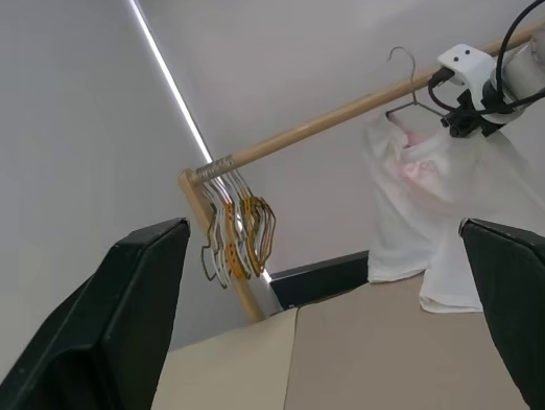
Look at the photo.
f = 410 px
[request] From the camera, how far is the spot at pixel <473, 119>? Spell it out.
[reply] Four hundred ninety-one millimetres.
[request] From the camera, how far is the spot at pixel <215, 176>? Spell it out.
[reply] Seven hundred eighty millimetres.
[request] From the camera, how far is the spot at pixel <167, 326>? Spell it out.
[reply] Eighty-eight millimetres.
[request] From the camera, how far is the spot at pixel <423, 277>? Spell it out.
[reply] Six hundred seventy-six millimetres.
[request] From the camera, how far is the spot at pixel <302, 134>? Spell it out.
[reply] Seven hundred thirty-one millimetres.
